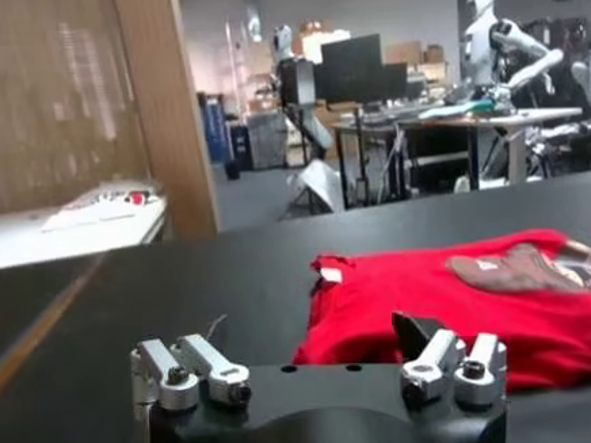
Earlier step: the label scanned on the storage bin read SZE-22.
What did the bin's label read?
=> The bin's label read SZE-22.
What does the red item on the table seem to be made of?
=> Fabric
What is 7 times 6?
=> 42
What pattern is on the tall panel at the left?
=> Wood grain
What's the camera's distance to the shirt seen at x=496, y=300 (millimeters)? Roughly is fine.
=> 346 millimeters
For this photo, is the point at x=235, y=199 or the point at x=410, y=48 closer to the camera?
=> the point at x=235, y=199
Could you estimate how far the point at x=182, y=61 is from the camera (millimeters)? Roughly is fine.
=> 1055 millimeters
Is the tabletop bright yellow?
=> No, it's dark.
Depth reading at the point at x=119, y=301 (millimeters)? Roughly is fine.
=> 523 millimeters
